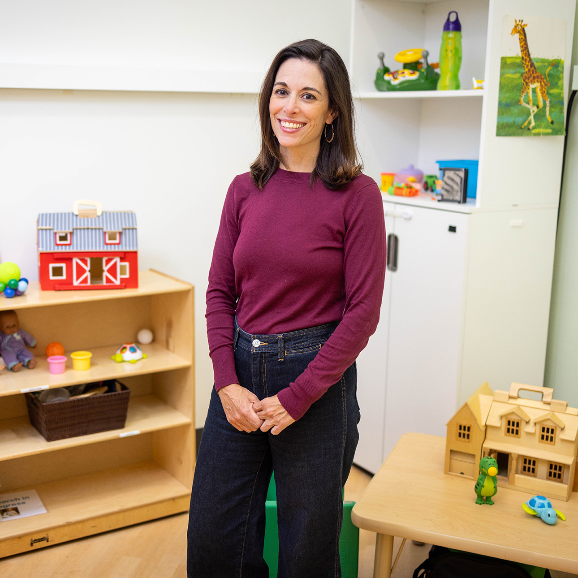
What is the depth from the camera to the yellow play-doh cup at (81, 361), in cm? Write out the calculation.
Edge pixels: (70, 355), (92, 355)
Physical span across the view ~ 7.8 cm
Apparent span = 92 - 70 = 22 px
Focal length ~ 640 px
Depth = focal length * physical span / apparent span = 640 * 7.8 / 22 = 226.9 cm
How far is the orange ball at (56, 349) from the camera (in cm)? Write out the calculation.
Edge pixels: (45, 349), (64, 349)
Physical span across the view ~ 7.0 cm
Apparent span = 64 - 45 = 19 px
Depth = focal length * physical span / apparent span = 640 * 7.0 / 19 = 235.8 cm
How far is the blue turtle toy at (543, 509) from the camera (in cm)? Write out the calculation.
Edge pixels: (528, 500), (565, 520)
Physical span across the view ~ 10.6 cm
Apparent span = sqrt((565 - 528)**2 + (520 - 500)**2) = 42 px
Depth = focal length * physical span / apparent span = 640 * 10.6 / 42 = 161.5 cm
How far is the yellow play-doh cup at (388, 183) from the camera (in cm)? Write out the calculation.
Edge pixels: (386, 172), (386, 191)
Physical span across the view ~ 8.2 cm
Apparent span = 191 - 172 = 19 px
Depth = focal length * physical span / apparent span = 640 * 8.2 / 19 = 276.2 cm
